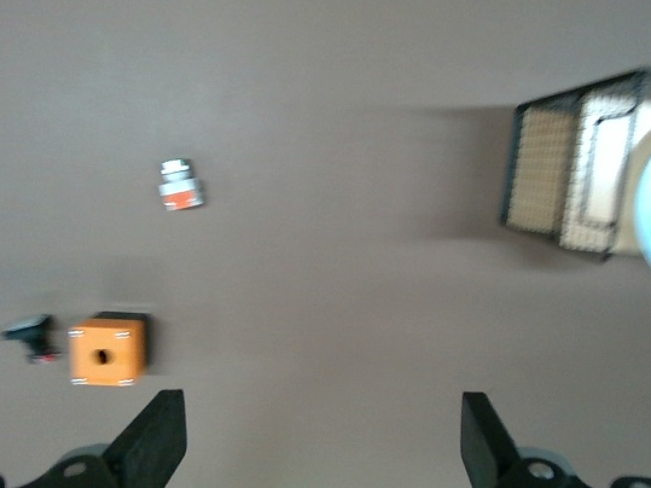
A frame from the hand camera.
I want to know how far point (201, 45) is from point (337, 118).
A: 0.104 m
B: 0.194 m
B
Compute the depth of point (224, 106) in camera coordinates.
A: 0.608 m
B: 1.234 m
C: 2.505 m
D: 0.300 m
A
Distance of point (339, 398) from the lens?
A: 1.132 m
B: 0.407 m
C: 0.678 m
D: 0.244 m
C
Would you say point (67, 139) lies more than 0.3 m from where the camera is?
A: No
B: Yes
B
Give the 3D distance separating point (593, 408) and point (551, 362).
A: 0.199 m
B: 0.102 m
B
